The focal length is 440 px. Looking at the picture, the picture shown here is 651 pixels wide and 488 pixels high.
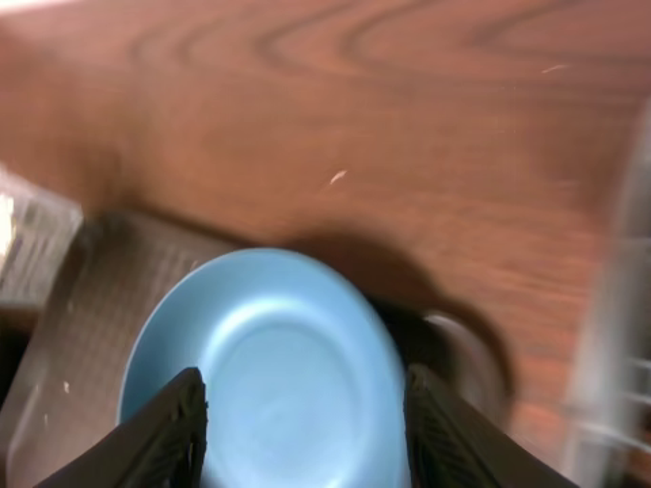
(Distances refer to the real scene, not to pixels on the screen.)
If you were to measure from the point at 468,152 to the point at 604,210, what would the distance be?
0.277 ft

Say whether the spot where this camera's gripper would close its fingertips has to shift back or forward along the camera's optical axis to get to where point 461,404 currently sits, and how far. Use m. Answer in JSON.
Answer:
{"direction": "back", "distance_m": 0.019}

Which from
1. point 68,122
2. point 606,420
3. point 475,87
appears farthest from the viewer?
point 68,122

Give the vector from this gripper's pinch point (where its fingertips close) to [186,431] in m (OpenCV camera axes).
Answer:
(-0.018, 0.000, -0.017)

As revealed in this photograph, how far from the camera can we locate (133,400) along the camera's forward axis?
11.73 inches

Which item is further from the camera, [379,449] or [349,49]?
[349,49]

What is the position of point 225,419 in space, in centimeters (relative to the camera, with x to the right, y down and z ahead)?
(-7.1, 12.5, 31.0)

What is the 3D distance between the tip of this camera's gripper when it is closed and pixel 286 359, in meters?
0.213

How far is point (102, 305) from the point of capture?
402 millimetres

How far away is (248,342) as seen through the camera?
1.043ft

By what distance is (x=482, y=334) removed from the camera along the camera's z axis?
26.0 cm

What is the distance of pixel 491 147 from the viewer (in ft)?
0.946

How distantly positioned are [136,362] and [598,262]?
0.967ft

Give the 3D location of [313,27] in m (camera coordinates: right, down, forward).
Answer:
(-0.011, -0.190, 0.384)

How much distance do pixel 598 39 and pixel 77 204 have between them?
48.6cm

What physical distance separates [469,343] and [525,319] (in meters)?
0.033

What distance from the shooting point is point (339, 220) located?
0.321 meters

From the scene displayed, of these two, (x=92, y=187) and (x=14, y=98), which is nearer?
(x=92, y=187)

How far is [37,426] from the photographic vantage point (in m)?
0.395

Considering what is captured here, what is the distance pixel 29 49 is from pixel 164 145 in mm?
406

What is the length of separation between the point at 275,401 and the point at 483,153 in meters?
0.213

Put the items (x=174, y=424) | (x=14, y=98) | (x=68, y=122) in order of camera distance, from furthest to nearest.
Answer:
(x=14, y=98) > (x=68, y=122) > (x=174, y=424)

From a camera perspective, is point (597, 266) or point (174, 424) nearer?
point (174, 424)

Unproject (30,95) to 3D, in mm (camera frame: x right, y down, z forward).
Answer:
(-417, -210, 588)

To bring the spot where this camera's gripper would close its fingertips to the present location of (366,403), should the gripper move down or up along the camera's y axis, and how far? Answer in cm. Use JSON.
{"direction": "down", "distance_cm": 6.1}

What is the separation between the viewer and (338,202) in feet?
1.069

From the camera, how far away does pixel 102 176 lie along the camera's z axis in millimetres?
462
